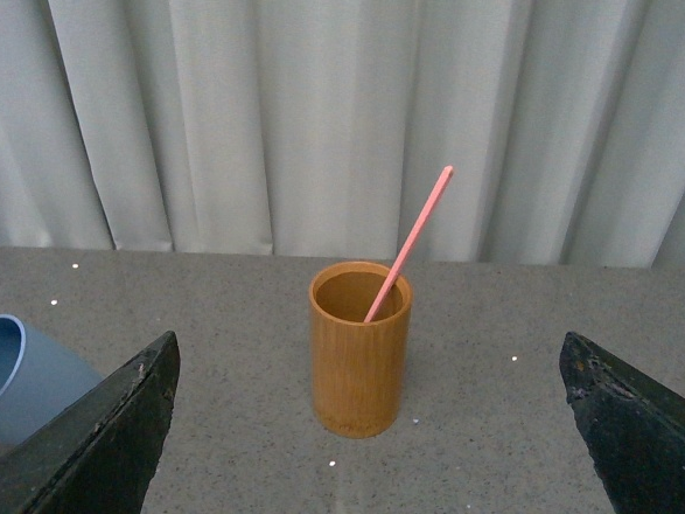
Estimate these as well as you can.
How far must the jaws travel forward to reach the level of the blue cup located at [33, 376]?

13.8 centimeters

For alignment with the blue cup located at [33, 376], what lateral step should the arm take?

19.6 centimeters left

